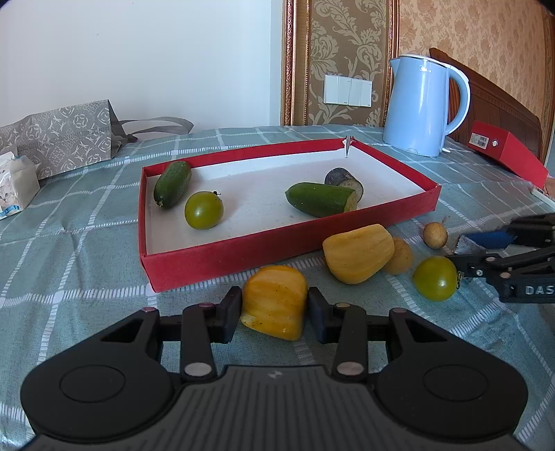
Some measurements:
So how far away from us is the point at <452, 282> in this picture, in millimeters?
151 mm.

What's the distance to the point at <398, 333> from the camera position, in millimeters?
75 mm.

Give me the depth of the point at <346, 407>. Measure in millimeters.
46 mm.

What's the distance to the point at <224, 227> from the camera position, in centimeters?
23.7 cm.

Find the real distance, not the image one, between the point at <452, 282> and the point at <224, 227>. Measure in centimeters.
19.8 cm.

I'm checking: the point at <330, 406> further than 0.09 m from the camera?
No.

